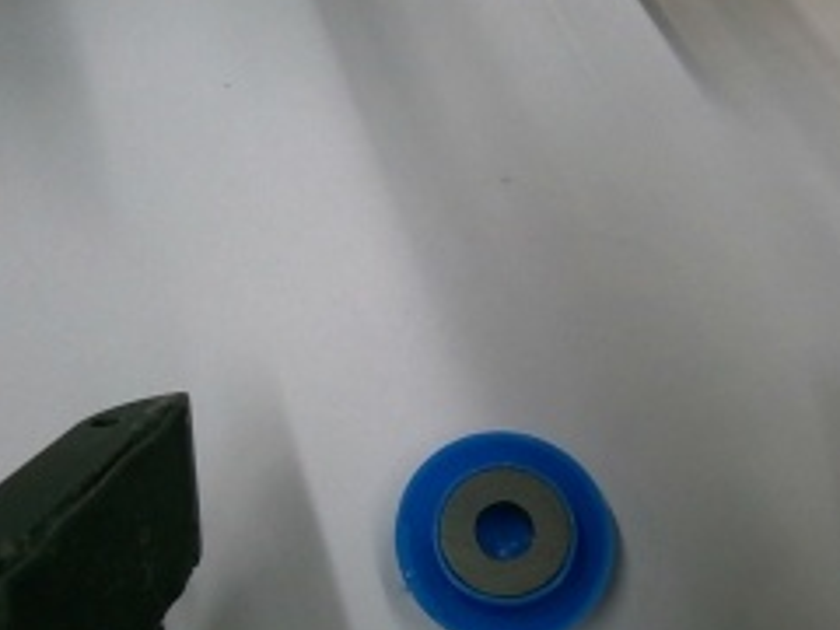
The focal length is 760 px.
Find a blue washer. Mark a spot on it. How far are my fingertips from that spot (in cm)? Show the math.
Where the fingertips would meet: at (517, 415), depth ≈ 11.2 cm
Blue washer: at (502, 624), depth ≈ 9.8 cm
Ahead = object depth - fingertip depth = 9.8 - 11.2 = -1.4 cm
Right of the fingertips ≈ -0.3 cm
Down from the fingertips ≈ 2.6 cm
Total distance = √(ahead² + right² + down²) = √((-1.4)² + (-0.3)² + 2.6²) = 3.0 cm
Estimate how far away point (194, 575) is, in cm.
10.5
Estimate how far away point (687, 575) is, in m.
0.108
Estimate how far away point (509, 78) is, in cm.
14.8
